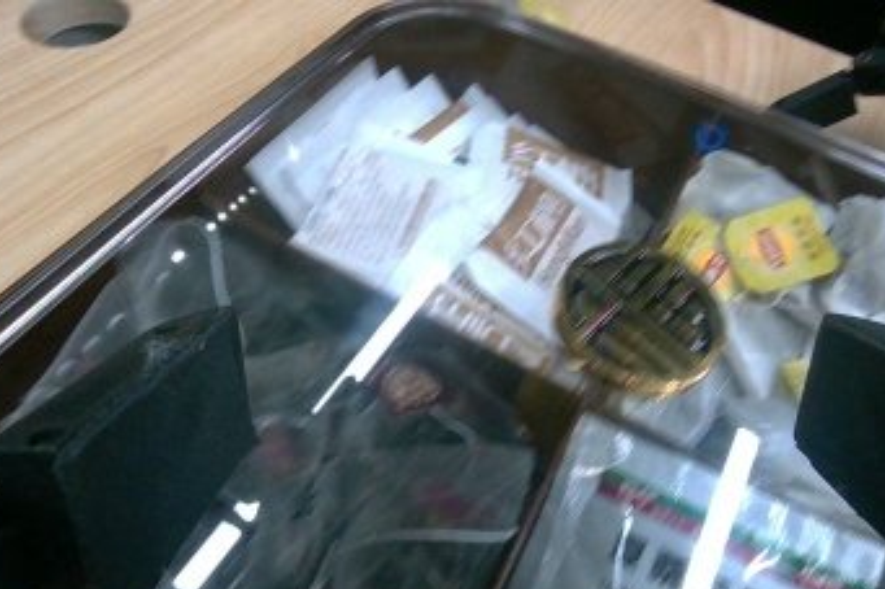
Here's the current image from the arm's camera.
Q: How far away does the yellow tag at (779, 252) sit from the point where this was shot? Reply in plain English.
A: Looking through the camera, the yellow tag at (779, 252) is about 18.8 cm away.
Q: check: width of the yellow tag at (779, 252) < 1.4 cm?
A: No.
